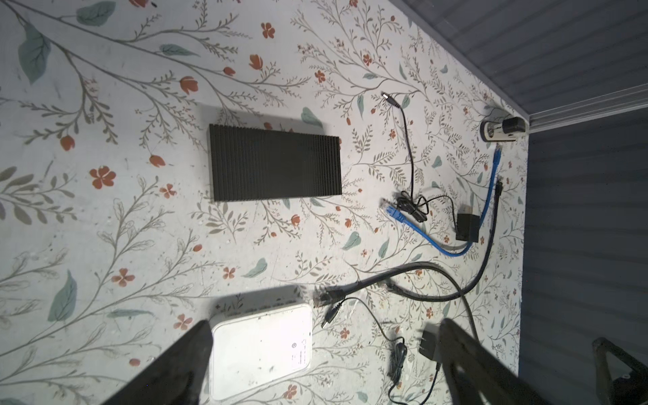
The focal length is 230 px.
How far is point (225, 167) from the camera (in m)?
0.208
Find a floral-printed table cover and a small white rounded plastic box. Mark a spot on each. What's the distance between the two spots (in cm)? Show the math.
Floral-printed table cover: pixel (129, 258), depth: about 19.4 cm
Small white rounded plastic box: pixel (262, 343), depth: about 22.9 cm
Difference across the image: about 13.6 cm
Depth difference = 22.9 - 19.4 = 3.5 cm
Distance = sqrt(difference across the image^2 + depth difference^2) = sqrt(13.6^2 + 3.5^2) = 14.0 cm
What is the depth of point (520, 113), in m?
0.630
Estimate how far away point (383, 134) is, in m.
0.345
